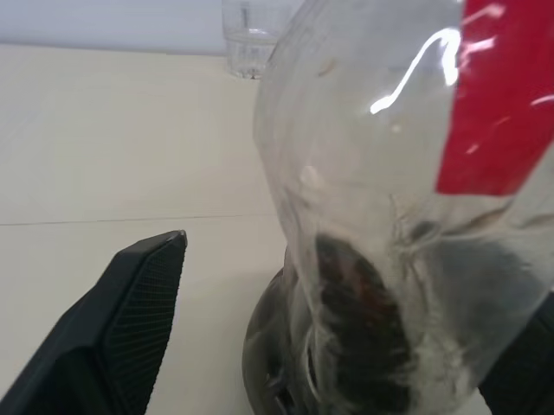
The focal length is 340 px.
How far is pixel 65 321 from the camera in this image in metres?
0.061

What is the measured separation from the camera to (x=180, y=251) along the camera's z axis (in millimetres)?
96

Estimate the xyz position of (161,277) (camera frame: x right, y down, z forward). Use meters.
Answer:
(-0.027, 0.016, 0.080)

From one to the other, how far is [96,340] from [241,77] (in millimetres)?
399

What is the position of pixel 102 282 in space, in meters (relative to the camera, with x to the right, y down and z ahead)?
(-0.035, 0.015, 0.069)

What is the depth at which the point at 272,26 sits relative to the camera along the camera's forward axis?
1.303ft

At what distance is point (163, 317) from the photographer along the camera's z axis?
8.0cm

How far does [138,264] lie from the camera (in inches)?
2.83

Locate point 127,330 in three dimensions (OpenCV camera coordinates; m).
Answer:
(-0.028, 0.023, 0.064)

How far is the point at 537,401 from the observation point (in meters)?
0.066

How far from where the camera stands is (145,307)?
0.234ft

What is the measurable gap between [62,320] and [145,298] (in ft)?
0.050

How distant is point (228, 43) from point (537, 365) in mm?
438

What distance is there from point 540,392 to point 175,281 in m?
0.083

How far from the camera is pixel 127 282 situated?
0.220 feet

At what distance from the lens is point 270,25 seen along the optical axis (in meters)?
0.397
